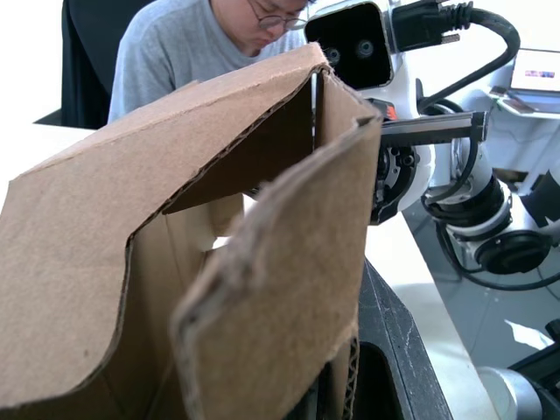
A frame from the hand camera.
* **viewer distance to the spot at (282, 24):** 69.1cm
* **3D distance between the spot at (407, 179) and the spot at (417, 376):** 13.3cm
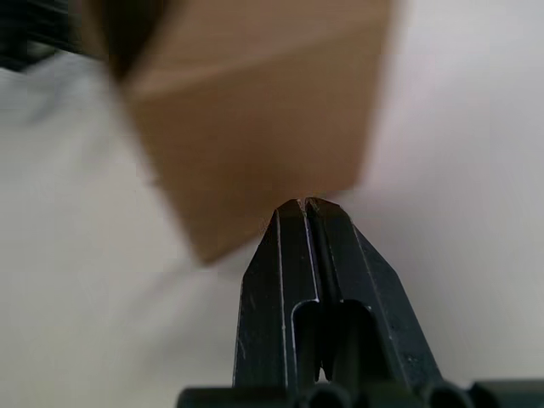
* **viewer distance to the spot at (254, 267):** 6.7cm
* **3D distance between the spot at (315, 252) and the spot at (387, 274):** 1.5cm
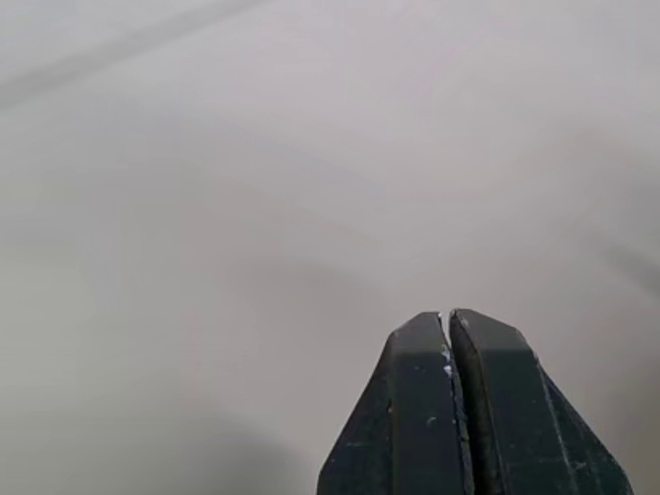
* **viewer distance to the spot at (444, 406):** 6.7cm
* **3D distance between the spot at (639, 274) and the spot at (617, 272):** 0.8cm
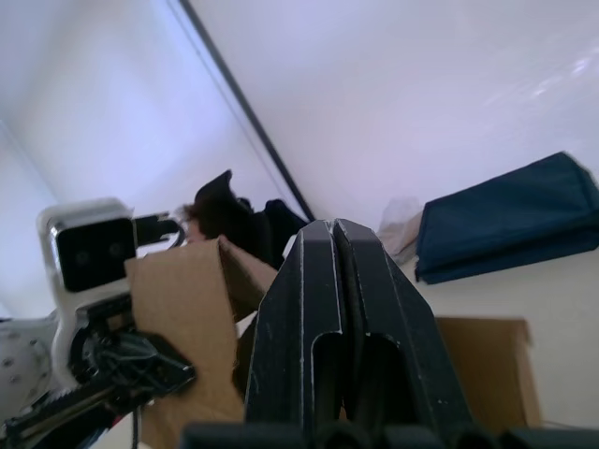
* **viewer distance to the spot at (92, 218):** 20.4cm
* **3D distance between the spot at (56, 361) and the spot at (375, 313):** 20.9cm
